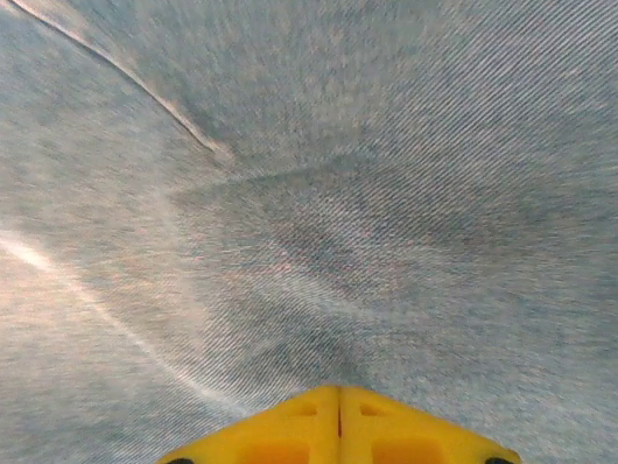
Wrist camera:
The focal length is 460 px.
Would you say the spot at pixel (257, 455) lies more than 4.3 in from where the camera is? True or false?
false
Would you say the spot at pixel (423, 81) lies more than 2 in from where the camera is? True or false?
true
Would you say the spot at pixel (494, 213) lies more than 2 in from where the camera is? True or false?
true
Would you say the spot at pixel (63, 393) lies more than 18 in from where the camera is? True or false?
false
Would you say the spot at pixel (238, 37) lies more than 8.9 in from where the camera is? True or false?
false
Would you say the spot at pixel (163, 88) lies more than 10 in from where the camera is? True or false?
false
